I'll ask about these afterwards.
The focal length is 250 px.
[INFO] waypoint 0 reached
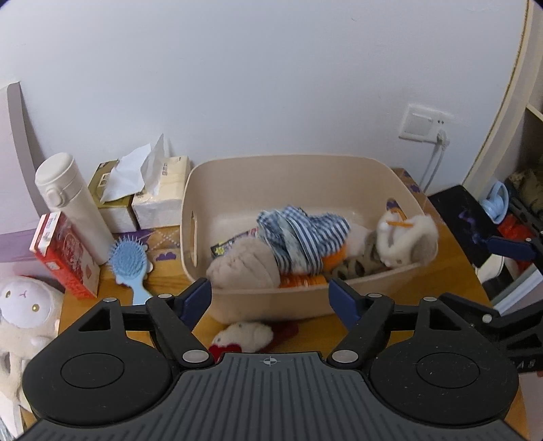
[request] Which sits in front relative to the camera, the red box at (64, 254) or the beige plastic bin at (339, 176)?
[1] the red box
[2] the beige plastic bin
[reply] 1
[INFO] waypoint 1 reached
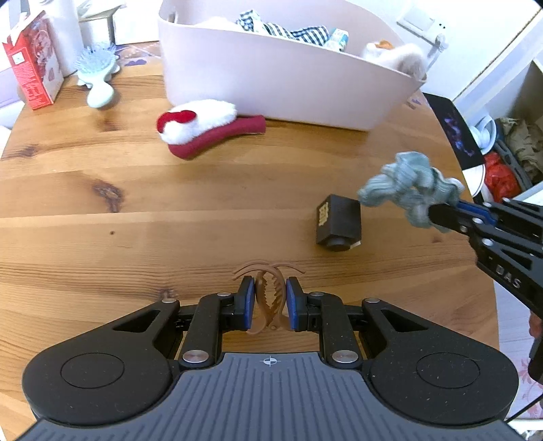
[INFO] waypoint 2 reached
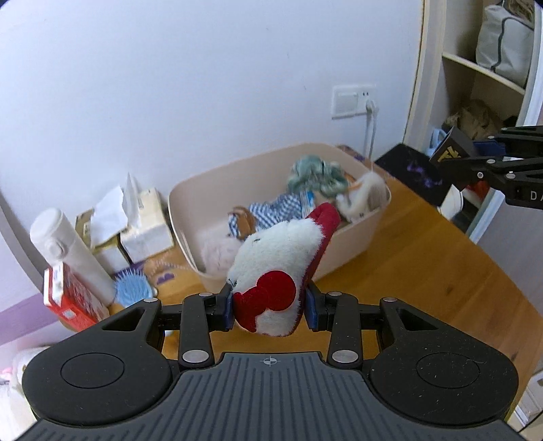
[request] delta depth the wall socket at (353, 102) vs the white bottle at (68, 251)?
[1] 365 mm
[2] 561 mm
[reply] 1
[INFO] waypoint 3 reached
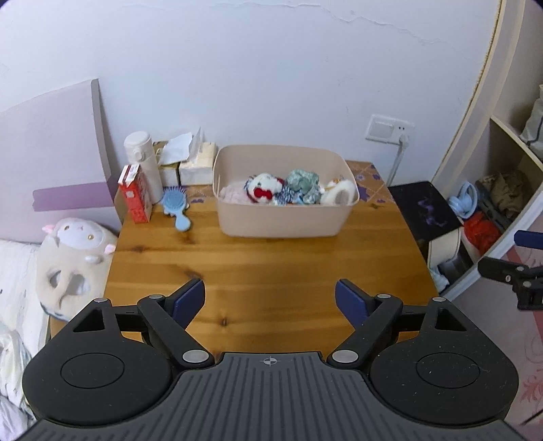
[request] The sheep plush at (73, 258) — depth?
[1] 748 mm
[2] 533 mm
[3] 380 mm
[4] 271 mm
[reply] 2
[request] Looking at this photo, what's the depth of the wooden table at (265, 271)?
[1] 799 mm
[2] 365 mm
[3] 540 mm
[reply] 3
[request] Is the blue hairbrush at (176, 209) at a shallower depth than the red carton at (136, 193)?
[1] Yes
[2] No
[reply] 2
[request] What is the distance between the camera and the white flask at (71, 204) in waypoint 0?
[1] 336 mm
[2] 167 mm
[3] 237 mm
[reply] 3
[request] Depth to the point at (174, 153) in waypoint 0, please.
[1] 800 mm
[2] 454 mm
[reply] 2
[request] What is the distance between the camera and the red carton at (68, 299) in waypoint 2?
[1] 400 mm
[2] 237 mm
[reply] 2
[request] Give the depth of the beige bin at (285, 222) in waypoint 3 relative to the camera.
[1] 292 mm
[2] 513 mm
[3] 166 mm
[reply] 2
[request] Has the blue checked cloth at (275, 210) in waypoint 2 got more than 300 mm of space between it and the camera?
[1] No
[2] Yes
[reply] 2
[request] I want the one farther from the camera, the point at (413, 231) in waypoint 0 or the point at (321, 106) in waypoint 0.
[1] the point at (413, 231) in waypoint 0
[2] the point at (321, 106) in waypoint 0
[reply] 2
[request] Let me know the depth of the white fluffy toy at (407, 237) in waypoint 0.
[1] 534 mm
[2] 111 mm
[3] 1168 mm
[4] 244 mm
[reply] 4
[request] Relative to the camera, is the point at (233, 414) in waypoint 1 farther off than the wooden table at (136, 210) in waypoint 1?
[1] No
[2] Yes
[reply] 1
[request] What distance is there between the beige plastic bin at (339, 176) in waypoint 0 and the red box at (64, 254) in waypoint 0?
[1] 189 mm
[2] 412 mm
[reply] 2
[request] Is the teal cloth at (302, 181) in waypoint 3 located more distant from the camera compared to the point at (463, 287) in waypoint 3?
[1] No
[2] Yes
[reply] 1
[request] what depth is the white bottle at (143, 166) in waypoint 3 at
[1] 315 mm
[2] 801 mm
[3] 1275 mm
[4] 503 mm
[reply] 4
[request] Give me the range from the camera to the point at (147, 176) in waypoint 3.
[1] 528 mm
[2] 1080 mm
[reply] 1
